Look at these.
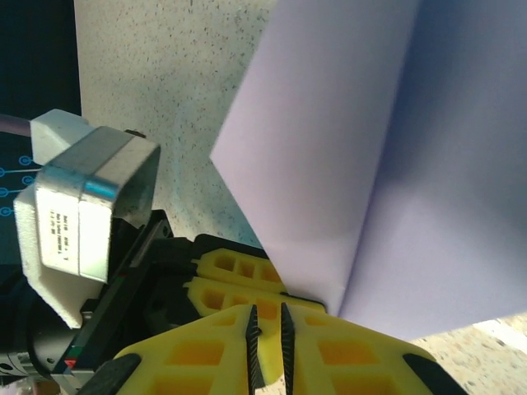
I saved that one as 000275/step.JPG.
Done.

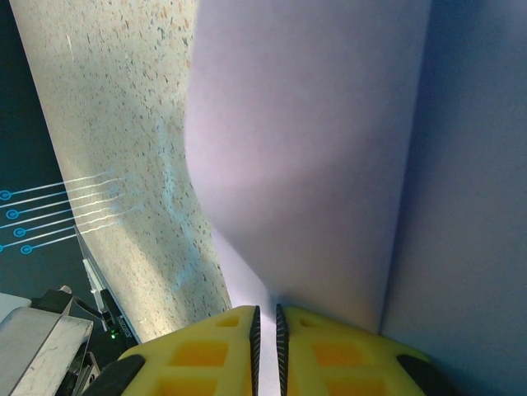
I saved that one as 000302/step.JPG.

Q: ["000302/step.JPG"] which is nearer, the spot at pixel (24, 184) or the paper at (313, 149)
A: the paper at (313, 149)
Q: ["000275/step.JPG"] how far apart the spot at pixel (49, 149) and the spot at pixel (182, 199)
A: 6.6 inches
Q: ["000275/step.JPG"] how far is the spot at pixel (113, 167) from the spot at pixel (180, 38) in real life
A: 7.7 inches
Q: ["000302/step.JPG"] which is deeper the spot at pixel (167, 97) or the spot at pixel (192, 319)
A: the spot at pixel (192, 319)
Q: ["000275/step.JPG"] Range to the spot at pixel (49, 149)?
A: 4.9 inches
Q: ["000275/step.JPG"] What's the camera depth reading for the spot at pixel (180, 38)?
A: 10.1 inches
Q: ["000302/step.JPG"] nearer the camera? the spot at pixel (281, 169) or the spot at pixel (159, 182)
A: the spot at pixel (281, 169)
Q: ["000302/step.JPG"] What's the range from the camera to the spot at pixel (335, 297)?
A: 3.0 inches
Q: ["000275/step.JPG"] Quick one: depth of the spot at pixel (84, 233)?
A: 4.0 inches
